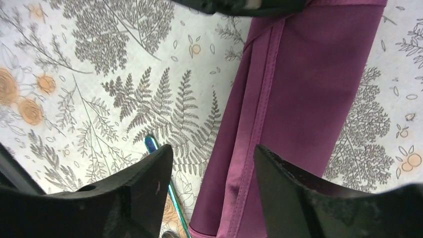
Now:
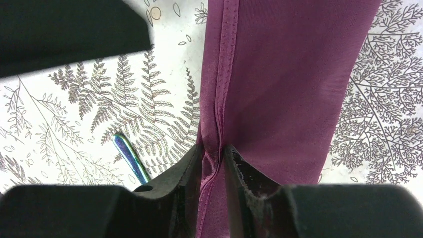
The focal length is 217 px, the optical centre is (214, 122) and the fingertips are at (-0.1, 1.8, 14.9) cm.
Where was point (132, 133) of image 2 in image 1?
[161, 136]
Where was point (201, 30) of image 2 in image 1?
[228, 65]
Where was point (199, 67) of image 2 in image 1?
[223, 91]
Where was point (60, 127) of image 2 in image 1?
[100, 125]
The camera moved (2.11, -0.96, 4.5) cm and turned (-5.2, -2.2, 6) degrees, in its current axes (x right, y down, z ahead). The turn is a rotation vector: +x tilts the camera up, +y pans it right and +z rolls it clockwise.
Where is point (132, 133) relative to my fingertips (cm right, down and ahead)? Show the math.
Match in image 1: (161, 136)
Lens distortion: small
With the camera's turn undone = (161, 136) rotated by (5.2, 2.2, -6) degrees = (171, 121)
Disparity in x = 171 - 132 = 39 px
Pixels from centre = 171 - 214 = -43 px
Depth = (focal length × move right - pixels from centre × move ahead) / disparity = (217 × 2.11 - (-43) × 4.5) / 39 = (457.87 - (-193.5)) / 39 = 651.37 / 39 = 16.7 cm
Right of the camera = (x - centre x) × depth / focal length = (132 - 214) × 16.7 / 217 = -6.3 cm
Down from the camera = (y - centre y) × depth / focal length = (133 - 122) × 16.7 / 217 = 0.8 cm
From the fingertips = (right, down, depth) - fingertips = (-6.3, 0.8, 16.7) - (-0.1, 1.8, 14.9) = (-6.2, -1.0, 1.8) cm
Would the fingertips close on that exact spot? no
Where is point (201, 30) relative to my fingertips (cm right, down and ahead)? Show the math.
Match in image 1: (228, 65)
Lens distortion: small
With the camera's turn undone = (228, 65) rotated by (5.2, 2.2, -6) degrees = (230, 42)
Disparity in x = 230 - 201 = 29 px
Pixels from centre = 230 - 214 = 16 px
Depth = (focal length × move right - pixels from centre × move ahead) / disparity = (217 × 2.11 - 16 × 4.5) / 29 = (457.87 - 72) / 29 = 385.87 / 29 = 13.3 cm
Right of the camera = (x - centre x) × depth / focal length = (201 - 214) × 13.3 / 217 = -0.8 cm
Down from the camera = (y - centre y) × depth / focal length = (30 - 122) × 13.3 / 217 = -5.6 cm
From the fingertips = (right, down, depth) - fingertips = (-0.8, -5.6, 13.3) - (-0.1, 1.8, 14.9) = (-0.7, -7.4, -1.6) cm
Would the fingertips close on that exact spot? no
